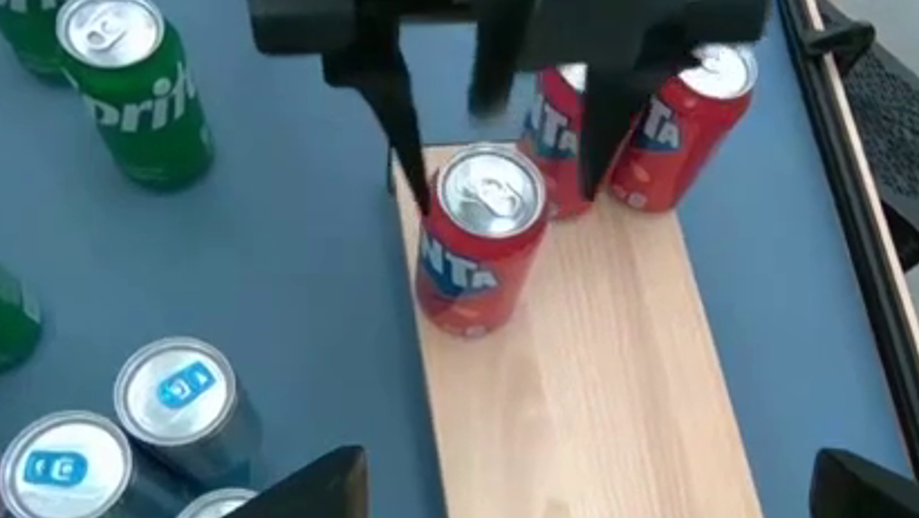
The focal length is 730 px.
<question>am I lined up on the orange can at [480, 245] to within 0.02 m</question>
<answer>No</answer>
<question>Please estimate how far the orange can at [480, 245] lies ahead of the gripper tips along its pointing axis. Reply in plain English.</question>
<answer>The fingertips would come level with the orange can at [480, 245] after a forward move of 26.0 cm.</answer>
